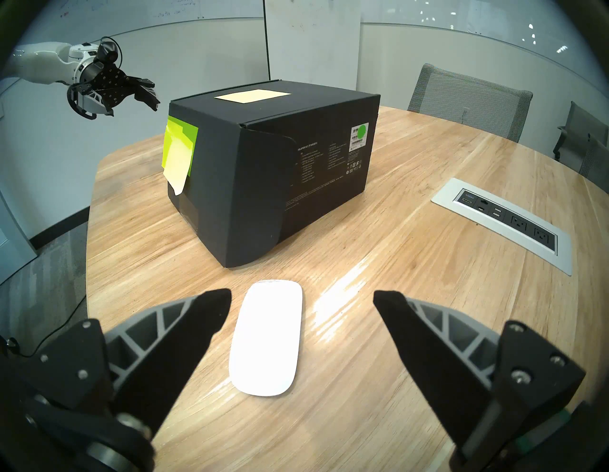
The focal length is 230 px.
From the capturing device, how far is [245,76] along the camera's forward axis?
193.8cm

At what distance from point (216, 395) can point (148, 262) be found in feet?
0.633

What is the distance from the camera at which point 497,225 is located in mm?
318

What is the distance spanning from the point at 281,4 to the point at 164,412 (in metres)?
2.397

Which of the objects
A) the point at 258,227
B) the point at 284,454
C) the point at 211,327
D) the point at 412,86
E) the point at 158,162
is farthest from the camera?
the point at 412,86

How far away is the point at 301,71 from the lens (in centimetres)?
202.5

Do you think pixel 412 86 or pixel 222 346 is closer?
pixel 222 346

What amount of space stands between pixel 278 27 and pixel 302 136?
6.949 ft

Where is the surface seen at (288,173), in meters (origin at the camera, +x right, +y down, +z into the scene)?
(-0.013, -0.056, 0.226)

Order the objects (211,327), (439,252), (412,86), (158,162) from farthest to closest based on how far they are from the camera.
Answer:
(412,86)
(158,162)
(439,252)
(211,327)

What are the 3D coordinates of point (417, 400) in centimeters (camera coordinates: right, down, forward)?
(9.3, 13.7, 16.2)

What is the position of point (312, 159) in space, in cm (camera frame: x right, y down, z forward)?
(1.3, -8.2, 26.5)

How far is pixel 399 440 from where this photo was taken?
141 mm

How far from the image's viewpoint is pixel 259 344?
0.625 feet

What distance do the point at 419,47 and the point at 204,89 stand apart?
81.80 inches

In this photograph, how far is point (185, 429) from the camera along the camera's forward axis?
5.79 inches

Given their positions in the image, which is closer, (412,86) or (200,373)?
(200,373)

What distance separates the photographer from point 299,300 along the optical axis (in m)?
0.224

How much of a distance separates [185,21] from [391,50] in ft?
6.584

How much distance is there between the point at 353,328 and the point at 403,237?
0.154 meters

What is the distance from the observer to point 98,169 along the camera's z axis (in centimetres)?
51.9

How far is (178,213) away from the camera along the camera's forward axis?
0.361m

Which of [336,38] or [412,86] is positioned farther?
[412,86]
